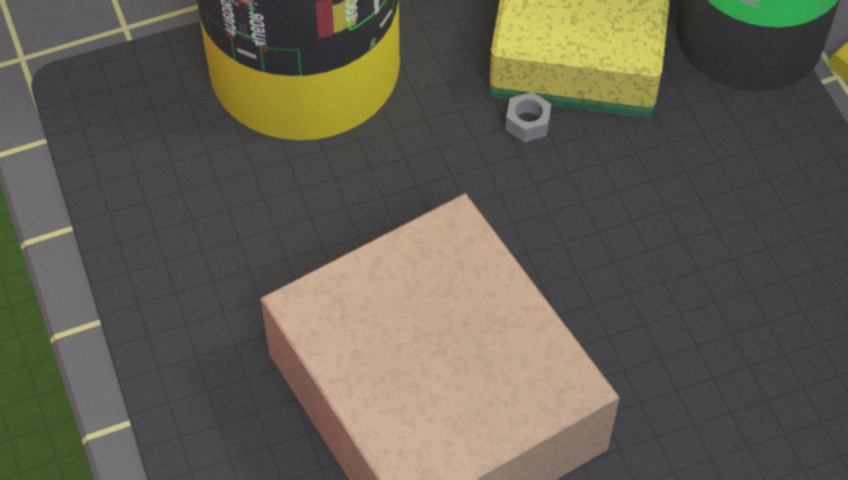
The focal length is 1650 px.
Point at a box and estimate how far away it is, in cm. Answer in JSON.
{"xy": [438, 359], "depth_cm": 54.1}
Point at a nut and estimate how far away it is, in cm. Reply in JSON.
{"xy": [528, 106], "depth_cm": 64.3}
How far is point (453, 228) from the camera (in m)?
0.57
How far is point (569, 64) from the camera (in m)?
0.62
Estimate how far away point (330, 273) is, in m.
0.56
